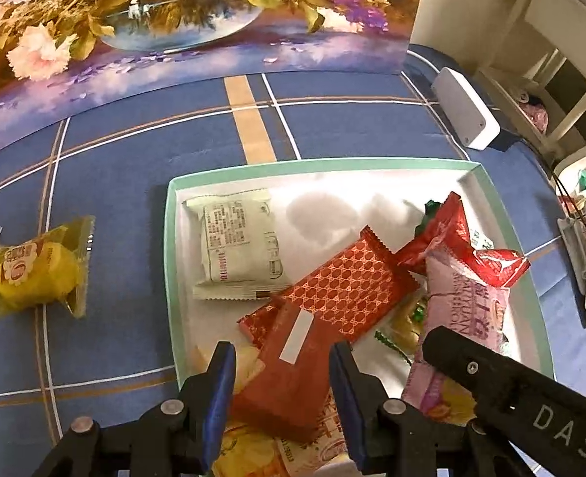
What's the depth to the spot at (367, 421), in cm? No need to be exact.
About 7 centimetres.
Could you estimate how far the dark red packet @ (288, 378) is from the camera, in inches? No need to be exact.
About 5 inches.
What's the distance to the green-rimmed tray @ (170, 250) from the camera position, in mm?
About 187 millimetres.
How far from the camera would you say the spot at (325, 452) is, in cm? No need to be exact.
About 13 centimetres.
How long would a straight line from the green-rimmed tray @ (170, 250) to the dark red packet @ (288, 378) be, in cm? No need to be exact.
About 11 centimetres.
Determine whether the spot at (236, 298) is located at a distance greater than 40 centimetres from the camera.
No.
